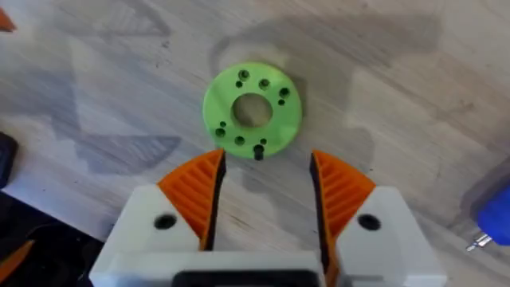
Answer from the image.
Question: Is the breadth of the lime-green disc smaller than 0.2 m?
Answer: Yes.

